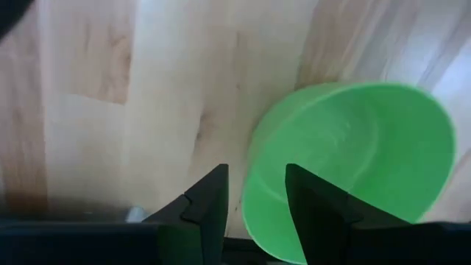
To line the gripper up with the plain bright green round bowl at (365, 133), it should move 0.076 metres right and 0.002 metres up.
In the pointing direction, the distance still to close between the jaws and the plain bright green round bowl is 0.055 metres.
